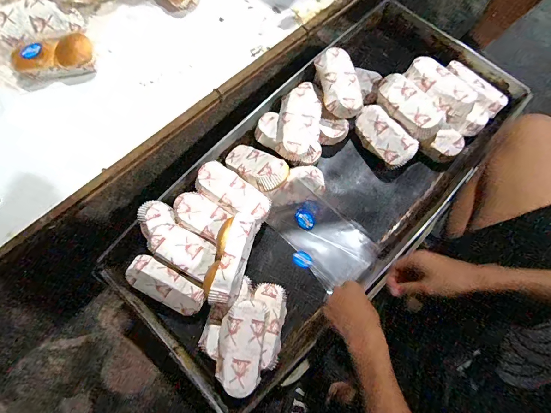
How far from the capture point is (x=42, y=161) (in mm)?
548

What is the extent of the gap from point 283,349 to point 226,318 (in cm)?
15.8

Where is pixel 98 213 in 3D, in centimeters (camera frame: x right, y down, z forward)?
(-44.9, 1.8, 79.3)

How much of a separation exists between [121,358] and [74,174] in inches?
17.44

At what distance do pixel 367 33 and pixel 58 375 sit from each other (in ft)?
3.458

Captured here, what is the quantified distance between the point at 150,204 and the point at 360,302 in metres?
0.386

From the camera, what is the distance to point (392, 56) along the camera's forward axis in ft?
2.385

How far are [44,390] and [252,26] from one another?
90.4 cm

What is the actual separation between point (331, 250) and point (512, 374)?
0.315 metres

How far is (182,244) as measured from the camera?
52.2 cm

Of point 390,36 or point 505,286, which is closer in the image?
point 505,286

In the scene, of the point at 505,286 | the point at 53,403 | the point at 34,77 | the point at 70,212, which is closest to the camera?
the point at 505,286

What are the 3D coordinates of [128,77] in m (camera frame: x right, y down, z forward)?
(-0.272, -0.238, 0.579)

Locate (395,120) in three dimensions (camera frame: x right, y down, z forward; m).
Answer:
(0.237, -0.169, 0.619)

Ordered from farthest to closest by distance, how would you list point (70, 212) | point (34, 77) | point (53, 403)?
point (53, 403) → point (34, 77) → point (70, 212)

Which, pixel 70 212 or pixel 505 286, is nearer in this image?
pixel 505 286

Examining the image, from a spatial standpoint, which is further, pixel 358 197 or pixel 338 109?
pixel 358 197

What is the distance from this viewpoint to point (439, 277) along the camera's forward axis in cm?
41.1

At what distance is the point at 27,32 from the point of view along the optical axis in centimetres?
56.9

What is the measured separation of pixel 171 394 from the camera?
701 millimetres

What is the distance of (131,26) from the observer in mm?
621

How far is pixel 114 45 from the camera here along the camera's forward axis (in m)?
0.601

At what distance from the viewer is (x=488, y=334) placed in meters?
0.406
